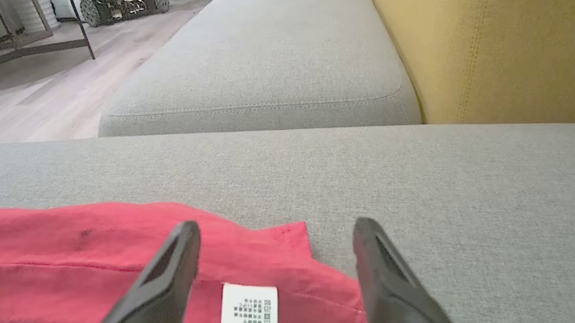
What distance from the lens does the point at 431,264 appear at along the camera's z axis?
0.251 m

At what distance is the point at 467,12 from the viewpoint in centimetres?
51.2

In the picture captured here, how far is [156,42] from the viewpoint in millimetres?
2428

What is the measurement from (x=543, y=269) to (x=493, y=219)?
2.01 inches

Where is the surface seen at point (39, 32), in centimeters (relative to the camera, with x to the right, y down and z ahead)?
(-190.4, -98.7, 293.3)

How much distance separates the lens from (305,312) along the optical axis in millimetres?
181

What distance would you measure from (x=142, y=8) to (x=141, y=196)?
323.8cm

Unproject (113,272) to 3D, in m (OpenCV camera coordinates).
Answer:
(-0.084, 0.053, 0.177)

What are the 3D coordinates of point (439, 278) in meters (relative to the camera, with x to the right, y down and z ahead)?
(0.097, 0.075, 0.241)

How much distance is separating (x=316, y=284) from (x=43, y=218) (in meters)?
0.142

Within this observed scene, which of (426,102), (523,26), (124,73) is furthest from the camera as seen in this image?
(124,73)

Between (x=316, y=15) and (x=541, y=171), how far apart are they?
720 millimetres

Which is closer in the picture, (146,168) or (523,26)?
(146,168)

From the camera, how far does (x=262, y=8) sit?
107.0 centimetres

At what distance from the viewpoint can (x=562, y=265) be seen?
0.245m

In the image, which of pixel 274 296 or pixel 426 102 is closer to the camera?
pixel 274 296

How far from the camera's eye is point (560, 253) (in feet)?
0.829

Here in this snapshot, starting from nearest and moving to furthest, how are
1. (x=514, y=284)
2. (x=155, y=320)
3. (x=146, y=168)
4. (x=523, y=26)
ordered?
(x=155, y=320)
(x=514, y=284)
(x=146, y=168)
(x=523, y=26)

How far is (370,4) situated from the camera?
1.116m

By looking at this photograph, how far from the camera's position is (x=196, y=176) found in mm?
370

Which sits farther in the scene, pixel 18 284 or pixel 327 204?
pixel 327 204

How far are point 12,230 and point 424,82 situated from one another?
0.616m

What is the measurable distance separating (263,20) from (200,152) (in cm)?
61.4
